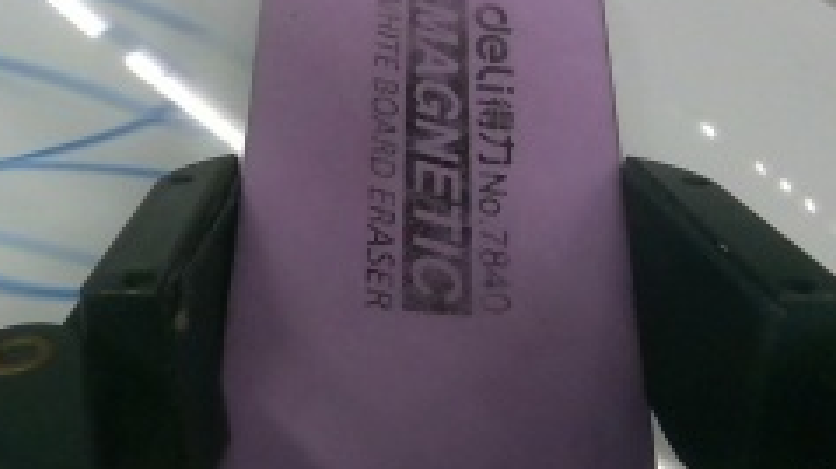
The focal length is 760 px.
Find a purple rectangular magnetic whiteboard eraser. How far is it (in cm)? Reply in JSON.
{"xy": [438, 463], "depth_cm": 7.7}
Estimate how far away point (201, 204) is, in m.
0.080
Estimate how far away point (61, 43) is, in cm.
12.7
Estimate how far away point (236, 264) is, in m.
0.082
